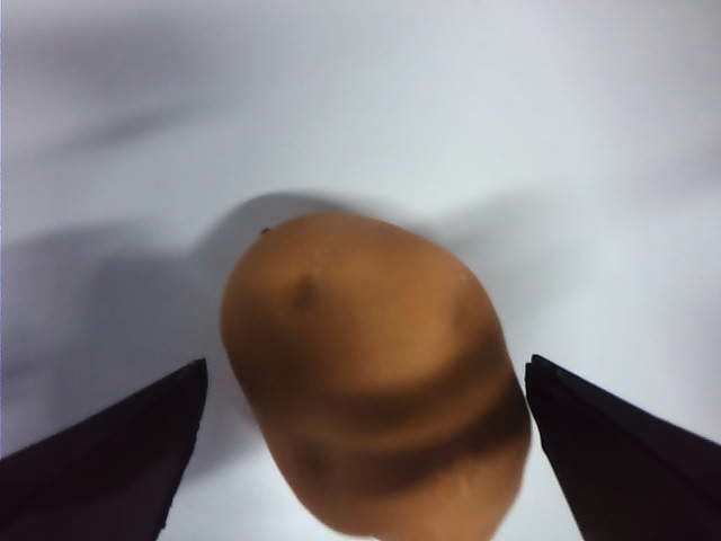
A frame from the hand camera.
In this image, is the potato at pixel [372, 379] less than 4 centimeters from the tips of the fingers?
Yes.
